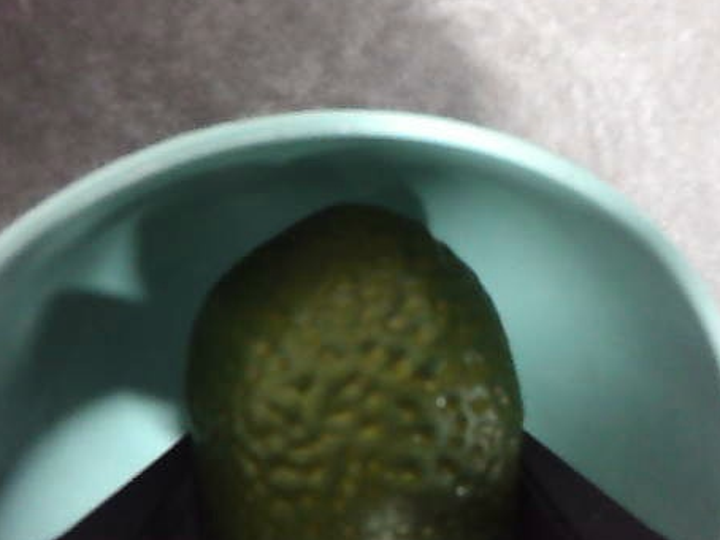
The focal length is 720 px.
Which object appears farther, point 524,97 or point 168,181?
point 524,97

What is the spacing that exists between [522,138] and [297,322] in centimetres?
8.1

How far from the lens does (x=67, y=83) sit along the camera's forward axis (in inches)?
5.14

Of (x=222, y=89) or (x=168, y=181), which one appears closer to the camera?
(x=168, y=181)

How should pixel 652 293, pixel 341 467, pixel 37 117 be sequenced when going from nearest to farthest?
1. pixel 341 467
2. pixel 652 293
3. pixel 37 117

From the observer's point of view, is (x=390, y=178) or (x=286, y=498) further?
(x=390, y=178)

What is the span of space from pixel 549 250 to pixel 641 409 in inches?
1.16

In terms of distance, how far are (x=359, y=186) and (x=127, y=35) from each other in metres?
0.052

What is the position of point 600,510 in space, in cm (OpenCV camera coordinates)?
(3.0, 3.0, 9.0)

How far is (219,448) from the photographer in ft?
0.301

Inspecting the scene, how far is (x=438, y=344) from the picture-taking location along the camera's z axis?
87mm

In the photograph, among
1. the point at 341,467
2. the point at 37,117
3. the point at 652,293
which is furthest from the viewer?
the point at 37,117

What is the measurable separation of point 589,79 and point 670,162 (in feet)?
0.089

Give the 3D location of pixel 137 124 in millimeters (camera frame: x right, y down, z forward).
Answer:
(-41, -27, 134)

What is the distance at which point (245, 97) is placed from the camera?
5.39 inches

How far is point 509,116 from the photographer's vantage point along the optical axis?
14.8cm

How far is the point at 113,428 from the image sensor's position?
13.9 centimetres

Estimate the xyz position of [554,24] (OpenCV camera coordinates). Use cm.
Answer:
(3.9, -5.0, 14.6)

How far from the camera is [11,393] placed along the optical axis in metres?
0.114

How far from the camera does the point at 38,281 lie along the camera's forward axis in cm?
10.9

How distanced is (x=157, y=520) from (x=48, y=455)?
0.045m

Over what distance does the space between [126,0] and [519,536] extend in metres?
0.111

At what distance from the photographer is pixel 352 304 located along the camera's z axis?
88mm
